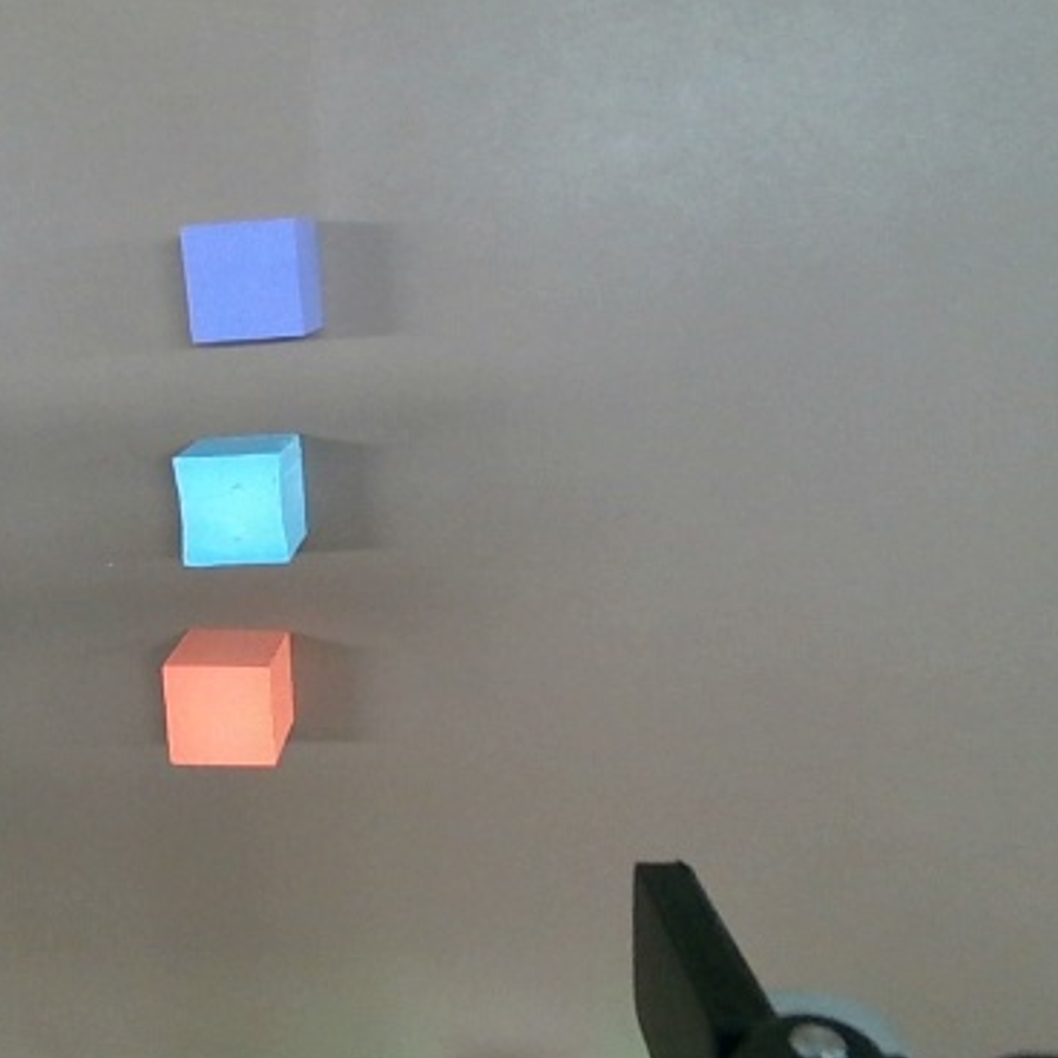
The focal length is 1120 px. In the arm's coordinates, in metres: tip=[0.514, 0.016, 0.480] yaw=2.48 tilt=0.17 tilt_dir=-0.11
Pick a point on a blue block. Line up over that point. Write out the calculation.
Blue block: at (237, 481)
Going straight down, the gripper lands at: (477, 410)
Gap right in the picture ≈ -0.124 m
Gap up in the picture ≈ -0.029 m
Picture right, in the arm's axes = (cos(yaw), sin(yaw)) = (cos(2.48), sin(2.48)) = (-0.789, 0.614)
Picture up, in the arm's axes = (-sin(yaw), cos(yaw)) = (-0.614, -0.789)
Move = gap right × picture right + gap up × picture up = -0.124 × (-0.789, 0.614) + (-0.029) × (-0.614, -0.789) = (0.116, -0.053) m
Goal = tip + move = (0.514, 0.016) + (0.116, -0.053) = (0.630, -0.037) m
Length of the move = √(0.116² + (-0.053)²) = 0.128 m
Lined up before moving (within 0.02 m)? 0.128 ≥ 0.02, so no
